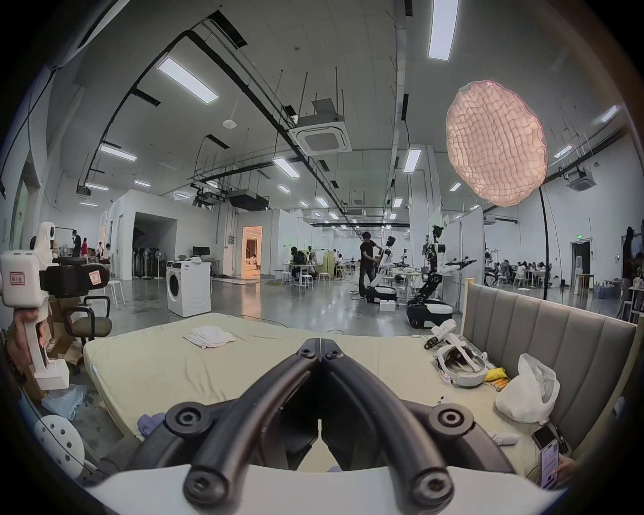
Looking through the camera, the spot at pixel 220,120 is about 4.34 m away.
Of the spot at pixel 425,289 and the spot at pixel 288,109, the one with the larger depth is the spot at pixel 288,109.
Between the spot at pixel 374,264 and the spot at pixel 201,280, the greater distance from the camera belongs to the spot at pixel 374,264.
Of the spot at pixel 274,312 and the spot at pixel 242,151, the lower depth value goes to the spot at pixel 274,312.
